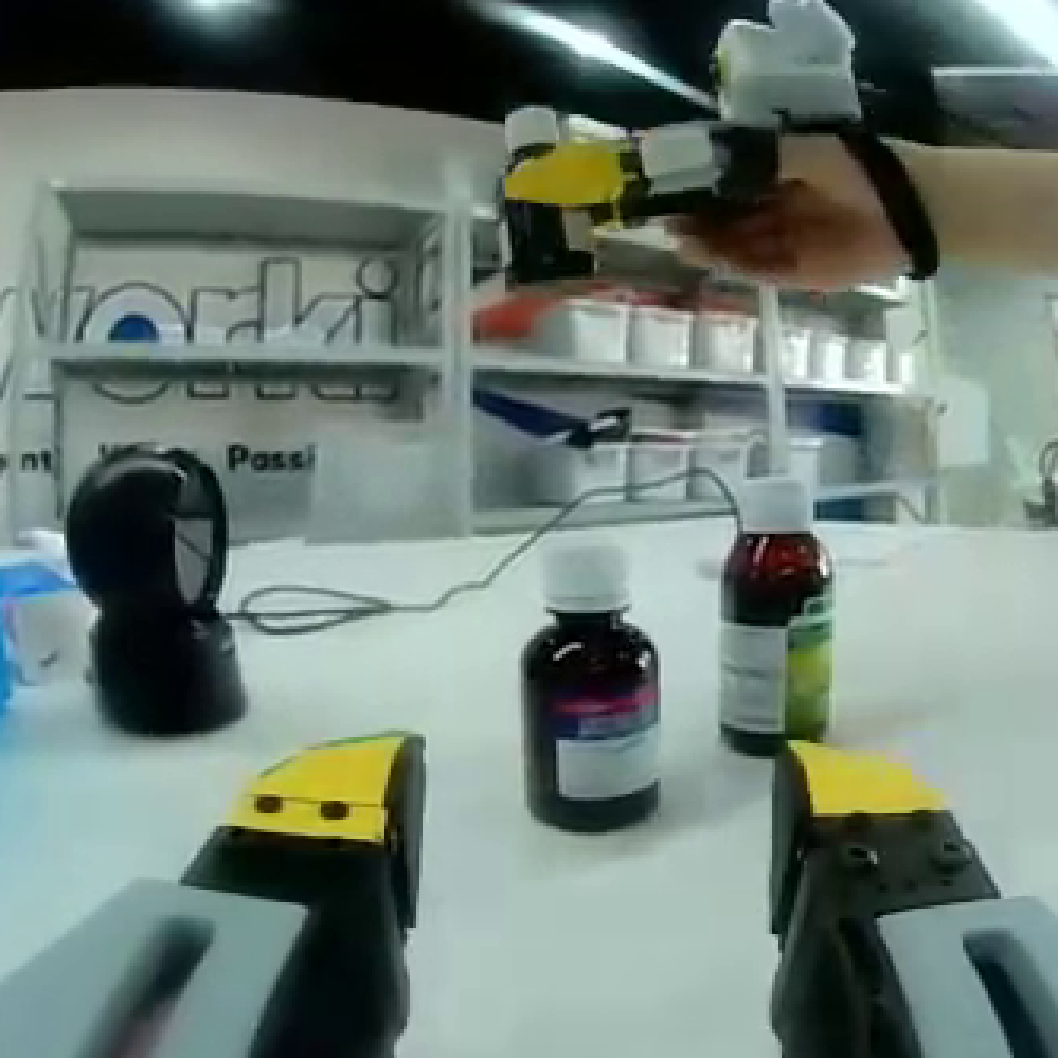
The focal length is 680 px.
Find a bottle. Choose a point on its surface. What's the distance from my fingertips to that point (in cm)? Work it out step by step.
Where the fingertips would meet: at (561, 736), depth ≈ 12.4 cm
Bottle: at (589, 671), depth ≈ 20.1 cm
Forward = object depth - fingertip depth = 20.1 - 12.4 = 7.7 cm
Right of the fingertips ≈ 0.7 cm
Down from the fingertips ≈ 0.9 cm
Total distance = sqrt(forward^2 + right^2 + down^2) = sqrt(7.7^2 + 0.7^2 + 0.9^2) = 7.8 cm
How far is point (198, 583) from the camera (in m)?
0.281
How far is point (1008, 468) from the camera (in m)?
2.552
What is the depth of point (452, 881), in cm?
17.1
